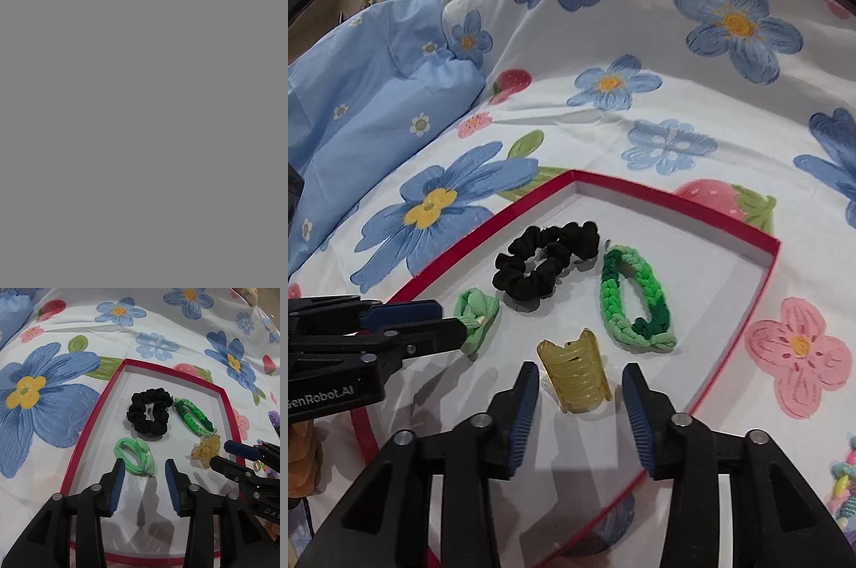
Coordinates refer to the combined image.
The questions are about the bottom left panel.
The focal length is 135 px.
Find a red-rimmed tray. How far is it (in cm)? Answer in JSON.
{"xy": [94, 419], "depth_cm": 15.3}
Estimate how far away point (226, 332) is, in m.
0.331
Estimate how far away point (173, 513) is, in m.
0.127
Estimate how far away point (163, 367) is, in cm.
23.3
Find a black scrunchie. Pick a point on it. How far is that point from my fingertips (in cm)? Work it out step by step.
Where the fingertips would meet: pixel (144, 463), depth ≈ 13.1 cm
Black scrunchie: pixel (144, 424), depth ≈ 16.6 cm
Ahead = object depth − fingertip depth = 16.6 − 13.1 = 3.5 cm
Right of the fingertips ≈ 0.0 cm
Down from the fingertips ≈ -4.0 cm
Distance = √(ahead² + right² + down²) = √(3.5² + 0.0² + (-4.0)²) = 5.3 cm
